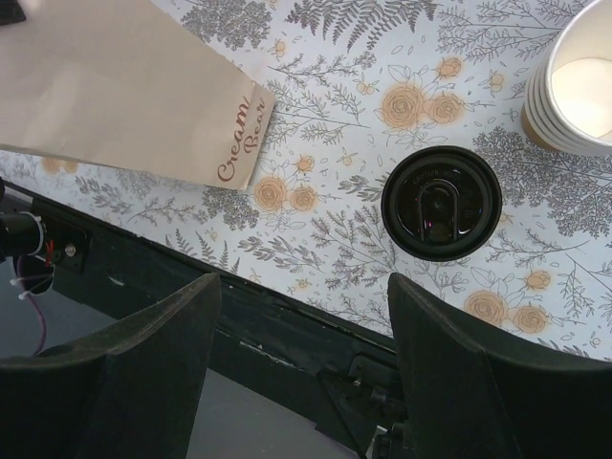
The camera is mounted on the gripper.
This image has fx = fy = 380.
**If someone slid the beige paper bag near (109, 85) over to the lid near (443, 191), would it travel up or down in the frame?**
down

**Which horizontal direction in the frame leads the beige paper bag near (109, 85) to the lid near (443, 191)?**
right

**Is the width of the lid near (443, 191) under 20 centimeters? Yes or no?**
yes

